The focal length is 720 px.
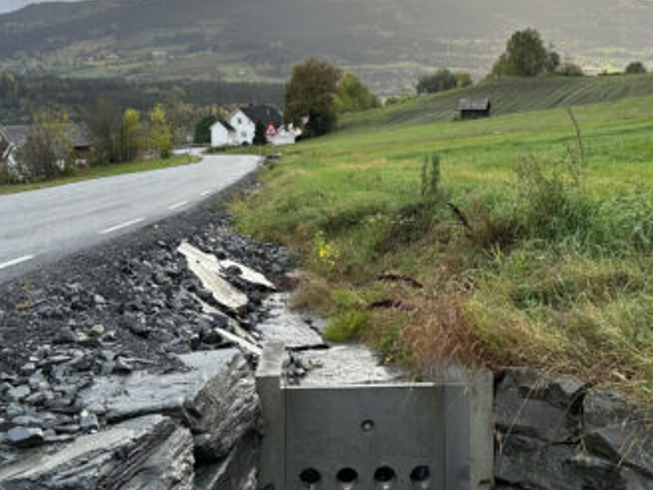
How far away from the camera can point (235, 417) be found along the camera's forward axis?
231 inches

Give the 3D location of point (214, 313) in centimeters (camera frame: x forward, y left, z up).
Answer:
(919, 141, -86)

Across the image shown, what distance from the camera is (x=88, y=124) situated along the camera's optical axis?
71.5m

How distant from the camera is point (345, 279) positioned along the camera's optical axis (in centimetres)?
1212

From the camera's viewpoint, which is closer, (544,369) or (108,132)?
(544,369)

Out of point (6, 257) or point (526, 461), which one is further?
point (6, 257)

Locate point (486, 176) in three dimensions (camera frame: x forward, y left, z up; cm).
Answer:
(1799, -407, 174)

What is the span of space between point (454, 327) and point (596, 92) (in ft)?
258

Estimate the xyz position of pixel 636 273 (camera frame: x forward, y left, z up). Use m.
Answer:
(7.04, -3.08, -0.29)

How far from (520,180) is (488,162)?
13503 mm

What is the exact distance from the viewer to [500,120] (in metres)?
62.6

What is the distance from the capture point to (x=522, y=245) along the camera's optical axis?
941 centimetres

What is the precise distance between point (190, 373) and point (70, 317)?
6.56 feet

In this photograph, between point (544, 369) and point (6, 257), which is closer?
point (544, 369)

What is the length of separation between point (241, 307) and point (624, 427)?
6460mm

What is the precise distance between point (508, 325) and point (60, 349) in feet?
12.6

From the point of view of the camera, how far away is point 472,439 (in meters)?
6.18

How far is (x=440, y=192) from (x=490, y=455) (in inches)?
295

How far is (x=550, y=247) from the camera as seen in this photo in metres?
8.78

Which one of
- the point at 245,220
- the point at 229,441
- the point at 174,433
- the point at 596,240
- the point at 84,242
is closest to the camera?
the point at 174,433

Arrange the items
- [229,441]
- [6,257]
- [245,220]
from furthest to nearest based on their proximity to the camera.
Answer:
[245,220] > [6,257] > [229,441]

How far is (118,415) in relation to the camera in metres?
4.84

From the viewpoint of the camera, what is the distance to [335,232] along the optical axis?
1495cm
